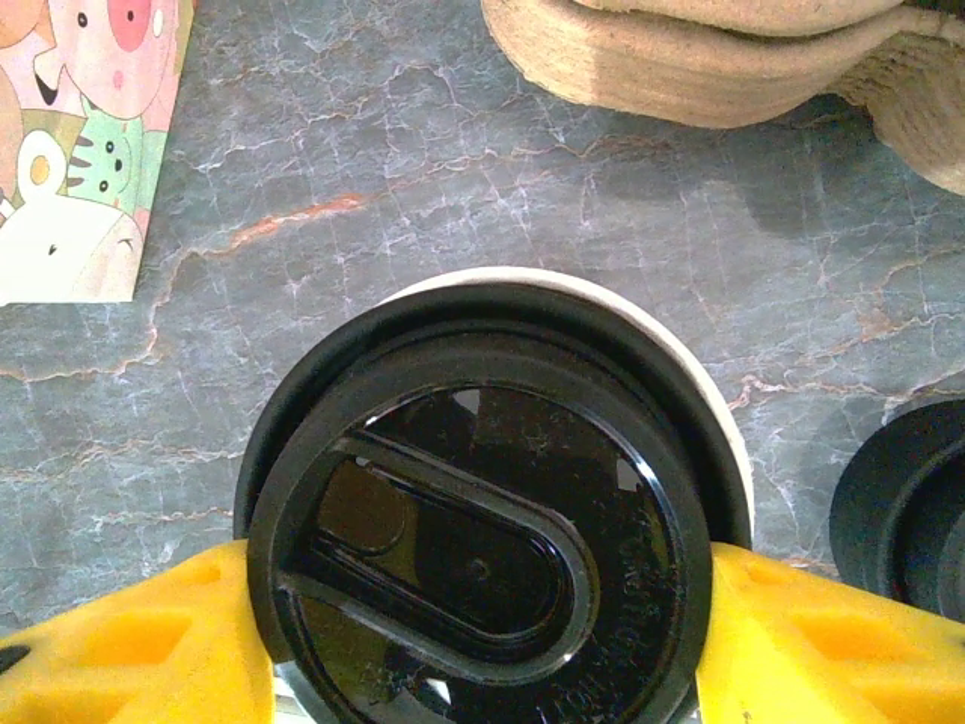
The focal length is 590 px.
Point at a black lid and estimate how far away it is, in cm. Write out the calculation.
Position in the image: (480, 543)
Endpoints: (237, 504), (704, 504)
Span in pixels = 704 - 237 = 467 px
Physical span ≈ 7.7 cm
Distance from the camera = focal length * physical span / span in pixels = 590 * 7.7 / 467 = 9.7 cm
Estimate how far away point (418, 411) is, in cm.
8.6
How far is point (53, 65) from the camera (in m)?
0.167
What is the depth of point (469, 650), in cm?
9.0
